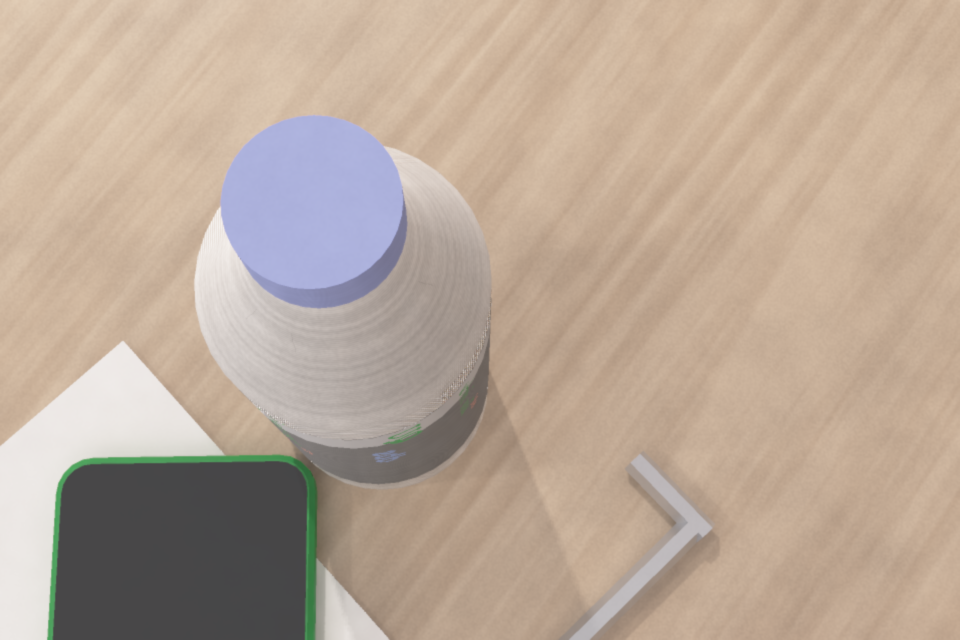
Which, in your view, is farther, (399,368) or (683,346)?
(683,346)

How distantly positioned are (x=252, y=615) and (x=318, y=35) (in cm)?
17.4

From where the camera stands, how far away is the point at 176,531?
14.10 inches

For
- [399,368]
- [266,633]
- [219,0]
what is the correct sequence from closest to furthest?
1. [399,368]
2. [266,633]
3. [219,0]

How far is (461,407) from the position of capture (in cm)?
30.1

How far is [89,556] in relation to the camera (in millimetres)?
357

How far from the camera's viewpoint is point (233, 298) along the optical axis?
9.61 inches

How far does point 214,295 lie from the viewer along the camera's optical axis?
25.2 cm

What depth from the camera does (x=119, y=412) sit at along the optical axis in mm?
374

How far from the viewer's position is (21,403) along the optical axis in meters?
0.376

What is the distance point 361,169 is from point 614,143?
0.622 feet

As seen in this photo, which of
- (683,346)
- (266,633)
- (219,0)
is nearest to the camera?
(266,633)

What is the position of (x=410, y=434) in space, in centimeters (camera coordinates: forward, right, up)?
(28.5, -1.5, -2.5)

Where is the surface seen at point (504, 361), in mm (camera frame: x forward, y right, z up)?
(379, 7, -12)

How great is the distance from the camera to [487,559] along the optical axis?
14.41 inches

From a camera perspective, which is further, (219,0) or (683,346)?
(219,0)

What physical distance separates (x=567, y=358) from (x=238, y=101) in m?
0.126

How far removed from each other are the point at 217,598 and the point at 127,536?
0.030 m

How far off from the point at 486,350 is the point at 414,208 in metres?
0.062

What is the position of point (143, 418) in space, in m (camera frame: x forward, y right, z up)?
(0.374, -0.096, -0.028)

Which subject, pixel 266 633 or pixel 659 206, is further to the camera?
pixel 659 206

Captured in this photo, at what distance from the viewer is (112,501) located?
0.360m

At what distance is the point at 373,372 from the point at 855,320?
18.8cm
